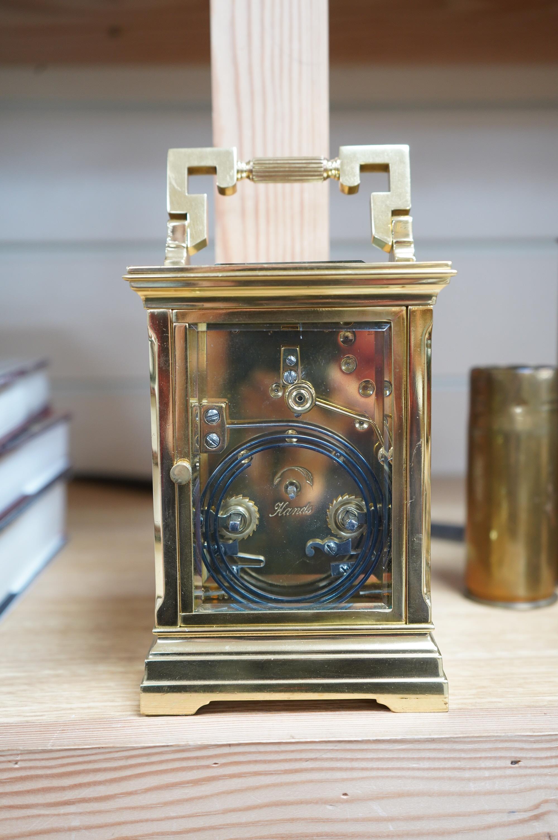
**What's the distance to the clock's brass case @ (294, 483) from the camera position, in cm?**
The camera is 30.8 cm from the clock's brass case @ (294, 483).

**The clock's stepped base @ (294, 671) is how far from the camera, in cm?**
The clock's stepped base @ (294, 671) sits about 30.4 cm away.

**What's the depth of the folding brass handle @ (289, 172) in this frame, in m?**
Maybe 0.323 m.

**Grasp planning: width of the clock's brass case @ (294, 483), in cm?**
Probably around 8.4 cm.

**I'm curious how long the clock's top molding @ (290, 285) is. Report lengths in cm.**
It's 9.4 cm long.

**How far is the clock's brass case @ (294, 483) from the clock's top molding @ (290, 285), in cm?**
Straight line: 6.1 cm.

